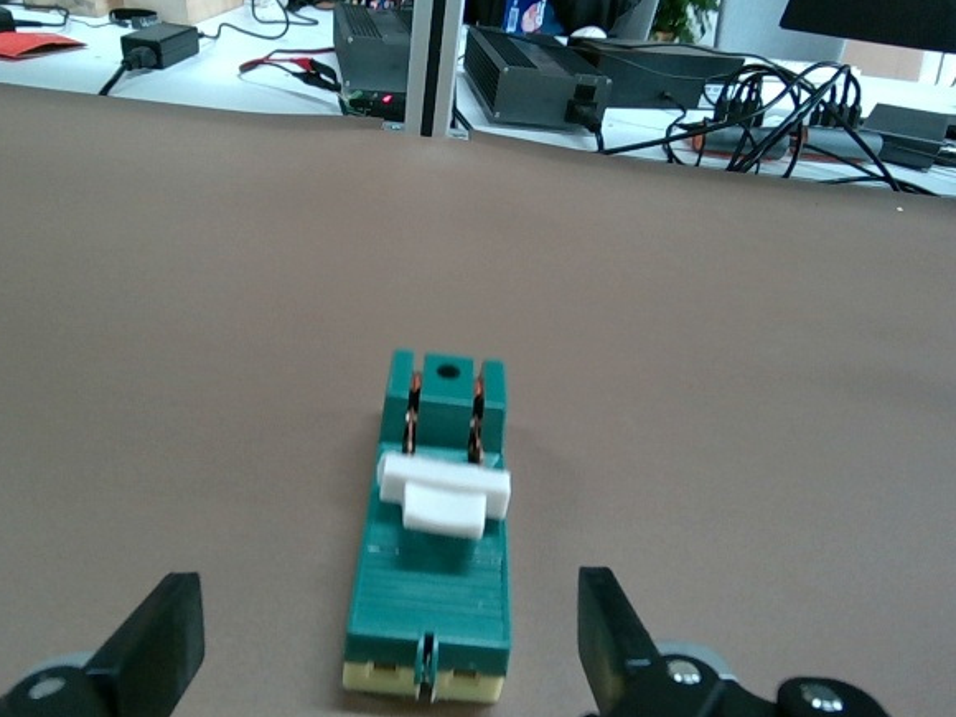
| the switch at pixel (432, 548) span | 105 millimetres |
